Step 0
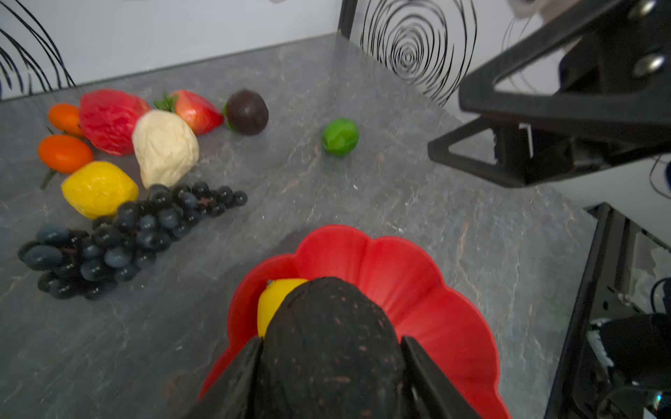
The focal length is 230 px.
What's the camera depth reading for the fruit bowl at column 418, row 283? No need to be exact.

In this image, the depth of the fruit bowl at column 418, row 283 is roughly 258 mm.

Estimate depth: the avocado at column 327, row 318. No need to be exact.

The distance from the camera to the avocado at column 327, row 318 is 76 mm.

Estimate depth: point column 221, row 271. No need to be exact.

Point column 221, row 271 appears at a camera distance of 259 mm.

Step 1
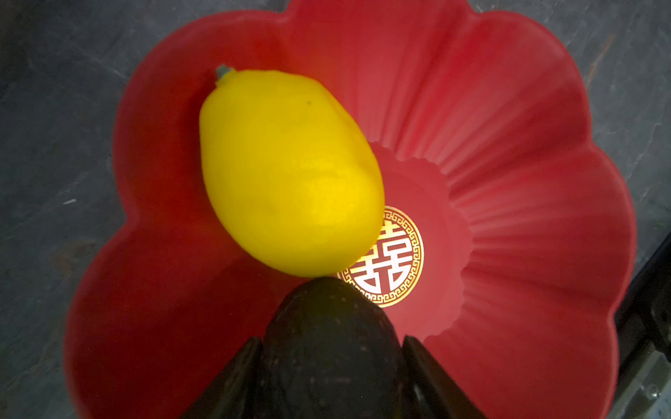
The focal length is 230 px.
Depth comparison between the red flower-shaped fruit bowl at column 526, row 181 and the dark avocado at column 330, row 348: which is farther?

Of the red flower-shaped fruit bowl at column 526, row 181 and the dark avocado at column 330, row 348, the more distant from the viewpoint is the red flower-shaped fruit bowl.

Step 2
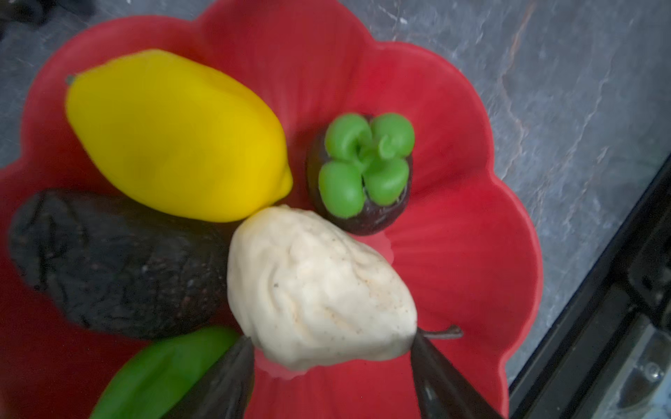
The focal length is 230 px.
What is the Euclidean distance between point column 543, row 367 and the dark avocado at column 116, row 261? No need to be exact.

As the crow flies, point column 543, row 367 to the dark avocado at column 116, row 261 is 266 mm.

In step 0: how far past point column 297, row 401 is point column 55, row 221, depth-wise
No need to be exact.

Point column 55, row 221 is farther from the camera than point column 297, row 401 by 189 mm.

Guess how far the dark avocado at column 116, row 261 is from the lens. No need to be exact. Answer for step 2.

Seen from the camera, the dark avocado at column 116, row 261 lies at a depth of 88 mm.

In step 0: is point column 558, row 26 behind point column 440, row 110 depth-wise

no

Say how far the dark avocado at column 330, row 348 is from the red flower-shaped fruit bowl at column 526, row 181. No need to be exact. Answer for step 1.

The distance separating the dark avocado at column 330, row 348 and the red flower-shaped fruit bowl at column 526, row 181 is roughly 147 mm.

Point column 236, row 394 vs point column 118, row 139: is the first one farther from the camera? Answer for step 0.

no

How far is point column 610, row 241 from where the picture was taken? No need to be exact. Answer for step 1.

The estimated depth of point column 610, row 241 from the camera is 124 mm.

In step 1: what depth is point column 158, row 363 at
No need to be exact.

From the lens, point column 158, row 363 is about 90 mm away.

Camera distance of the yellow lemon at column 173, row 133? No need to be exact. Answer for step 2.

In camera coordinates, the yellow lemon at column 173, row 133 has a depth of 85 mm.

